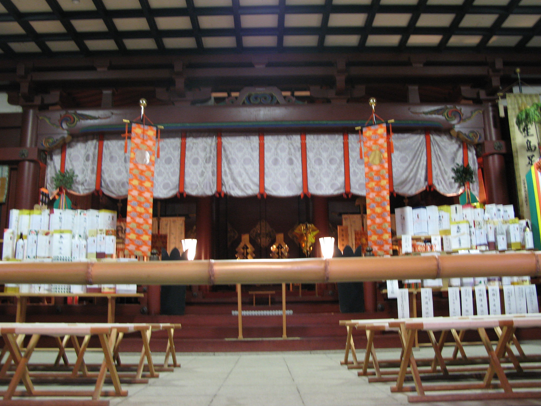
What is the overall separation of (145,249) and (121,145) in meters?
2.23

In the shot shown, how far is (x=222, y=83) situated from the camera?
8268 mm

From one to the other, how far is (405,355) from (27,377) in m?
2.46

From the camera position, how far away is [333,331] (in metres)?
6.26

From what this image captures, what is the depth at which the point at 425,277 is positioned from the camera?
7.40 ft

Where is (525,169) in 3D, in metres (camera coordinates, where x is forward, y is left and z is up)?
(7.59, -4.50, 0.59)

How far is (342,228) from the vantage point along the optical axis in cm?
1230

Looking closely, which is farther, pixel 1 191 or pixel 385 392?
pixel 1 191

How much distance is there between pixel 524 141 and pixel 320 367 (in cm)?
598

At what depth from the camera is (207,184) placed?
797cm

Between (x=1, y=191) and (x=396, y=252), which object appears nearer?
(x=1, y=191)

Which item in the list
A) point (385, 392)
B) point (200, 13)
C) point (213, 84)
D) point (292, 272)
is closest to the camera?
point (292, 272)

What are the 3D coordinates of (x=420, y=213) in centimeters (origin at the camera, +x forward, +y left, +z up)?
(693, -242, -17)

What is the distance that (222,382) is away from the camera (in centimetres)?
352

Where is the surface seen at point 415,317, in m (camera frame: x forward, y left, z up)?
(5.90, -1.99, -1.57)

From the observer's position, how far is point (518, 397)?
2579 millimetres

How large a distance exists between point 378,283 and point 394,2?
451 centimetres

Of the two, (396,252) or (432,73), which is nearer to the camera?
(432,73)

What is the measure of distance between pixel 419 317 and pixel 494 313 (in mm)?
1261

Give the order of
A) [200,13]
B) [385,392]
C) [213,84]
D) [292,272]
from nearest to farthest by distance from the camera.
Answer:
[292,272] → [385,392] → [200,13] → [213,84]

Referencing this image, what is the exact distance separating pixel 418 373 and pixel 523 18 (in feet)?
23.5

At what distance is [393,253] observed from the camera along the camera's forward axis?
30.5ft

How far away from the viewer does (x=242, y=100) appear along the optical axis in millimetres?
8081
